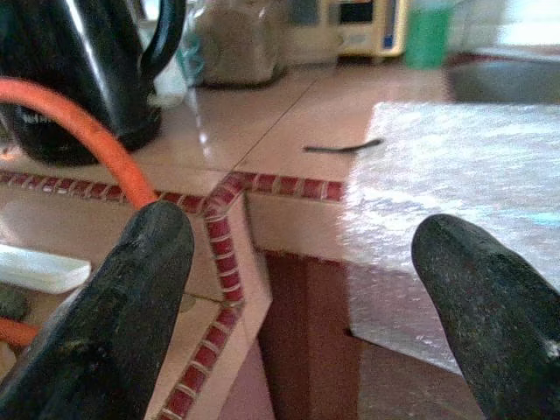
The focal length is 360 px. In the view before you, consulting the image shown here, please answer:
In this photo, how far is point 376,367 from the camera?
47.2 cm

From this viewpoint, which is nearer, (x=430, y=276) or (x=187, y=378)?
(x=430, y=276)

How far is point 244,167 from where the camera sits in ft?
1.080

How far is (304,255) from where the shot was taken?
1.090 ft

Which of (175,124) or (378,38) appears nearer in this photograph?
(175,124)

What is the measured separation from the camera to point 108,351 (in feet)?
0.184

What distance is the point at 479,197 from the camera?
0.245 m

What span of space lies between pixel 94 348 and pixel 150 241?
1.10 inches

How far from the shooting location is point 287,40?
536 millimetres

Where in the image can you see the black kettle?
(73, 66)

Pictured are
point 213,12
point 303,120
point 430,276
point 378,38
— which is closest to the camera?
point 430,276

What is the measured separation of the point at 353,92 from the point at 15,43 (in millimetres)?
373

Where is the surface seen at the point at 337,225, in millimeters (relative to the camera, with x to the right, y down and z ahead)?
(44, 13, 291)

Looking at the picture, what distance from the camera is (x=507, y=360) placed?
0.065 metres

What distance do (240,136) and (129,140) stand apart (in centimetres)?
11.6

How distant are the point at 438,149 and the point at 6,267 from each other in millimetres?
441

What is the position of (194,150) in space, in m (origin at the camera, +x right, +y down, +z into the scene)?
(-0.093, -0.061, 0.370)

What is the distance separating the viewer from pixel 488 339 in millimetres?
69
